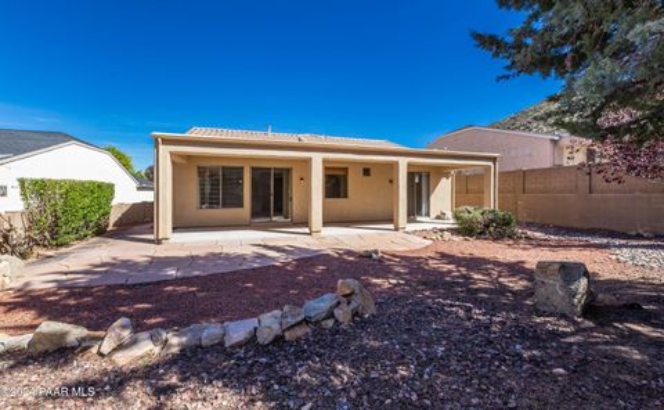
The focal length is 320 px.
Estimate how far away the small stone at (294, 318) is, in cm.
325.0
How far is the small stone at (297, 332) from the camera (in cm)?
315.0
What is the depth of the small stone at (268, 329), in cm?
308.0
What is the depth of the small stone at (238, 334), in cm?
307.8
